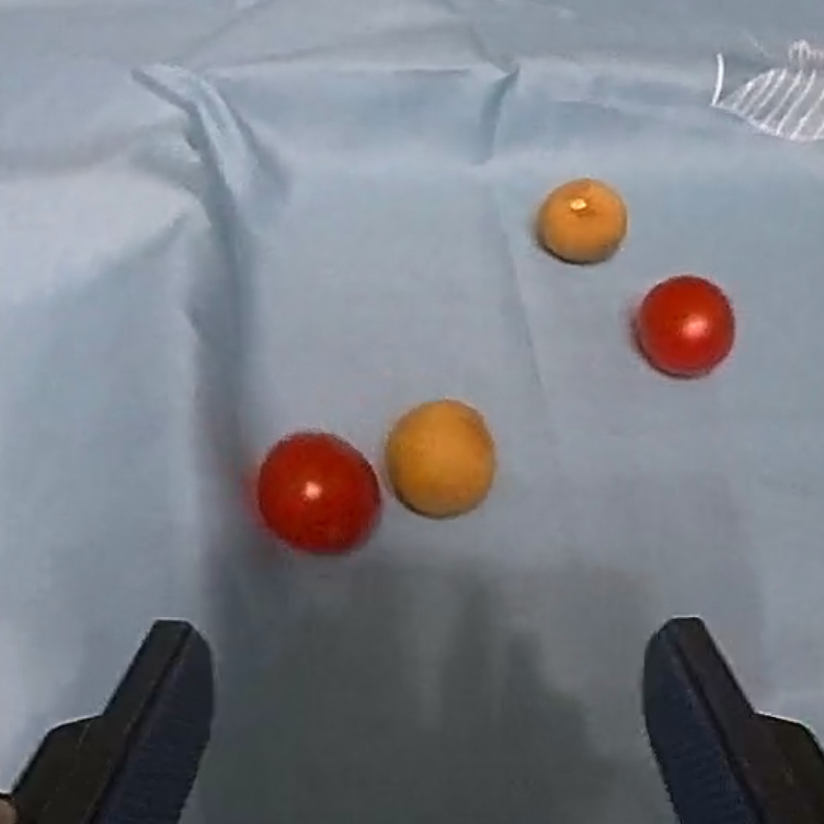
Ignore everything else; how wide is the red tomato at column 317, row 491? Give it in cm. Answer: 2.6 cm.
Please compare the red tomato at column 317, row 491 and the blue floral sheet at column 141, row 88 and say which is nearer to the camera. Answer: The red tomato.
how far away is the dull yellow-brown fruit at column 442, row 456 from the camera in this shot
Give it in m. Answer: 0.207 m.
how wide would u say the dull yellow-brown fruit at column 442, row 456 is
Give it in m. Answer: 0.025 m.
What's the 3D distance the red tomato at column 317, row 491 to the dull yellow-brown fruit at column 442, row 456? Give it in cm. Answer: 3.0 cm.
